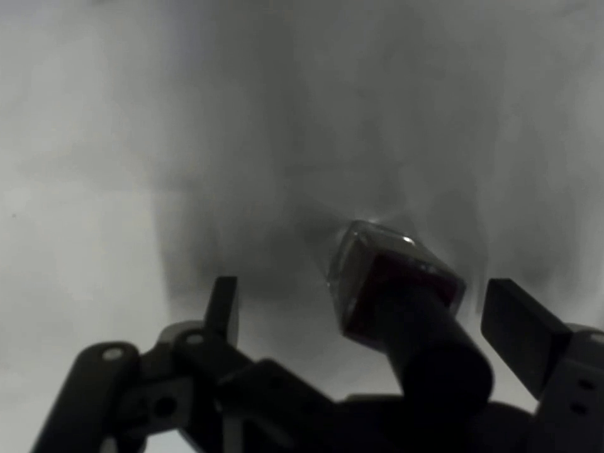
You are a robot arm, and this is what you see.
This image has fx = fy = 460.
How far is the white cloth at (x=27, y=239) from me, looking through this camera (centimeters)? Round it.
Looks like 16 cm.
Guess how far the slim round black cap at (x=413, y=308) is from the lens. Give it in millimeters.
The slim round black cap at (x=413, y=308) sits about 117 mm away.
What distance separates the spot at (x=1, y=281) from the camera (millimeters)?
I'd say 164 mm.
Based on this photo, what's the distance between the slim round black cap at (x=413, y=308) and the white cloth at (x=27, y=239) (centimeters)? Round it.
roughly 13 cm
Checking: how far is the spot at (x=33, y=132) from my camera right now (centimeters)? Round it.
I'd say 15 cm.
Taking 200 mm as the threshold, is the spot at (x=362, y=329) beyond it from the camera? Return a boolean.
false
